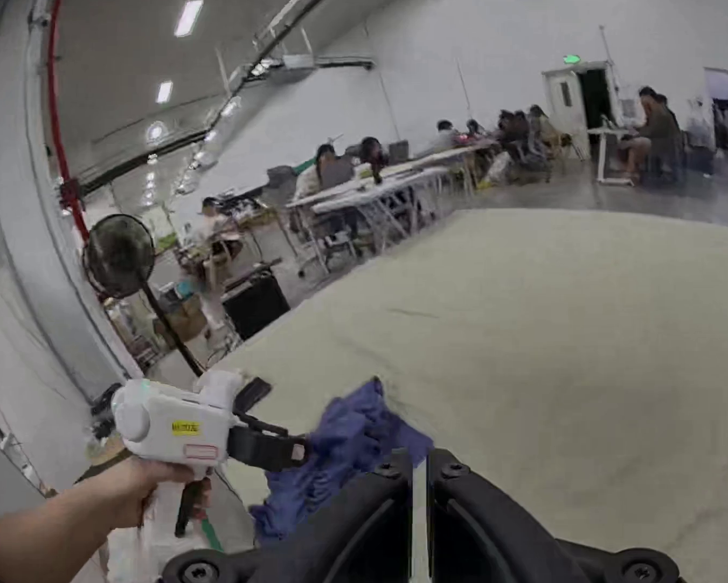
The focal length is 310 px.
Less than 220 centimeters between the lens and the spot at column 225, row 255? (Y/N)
N
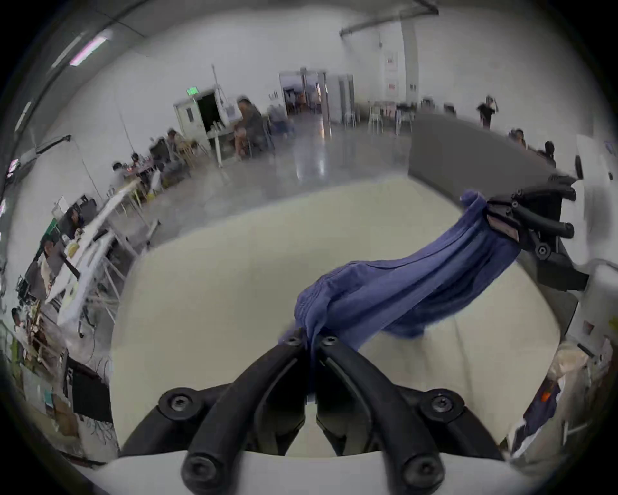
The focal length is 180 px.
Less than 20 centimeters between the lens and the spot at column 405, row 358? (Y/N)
N
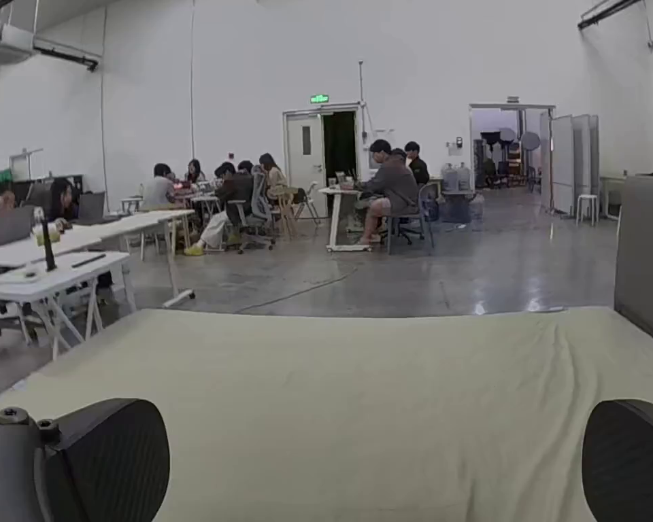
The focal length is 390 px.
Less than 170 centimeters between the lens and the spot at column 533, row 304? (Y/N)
N
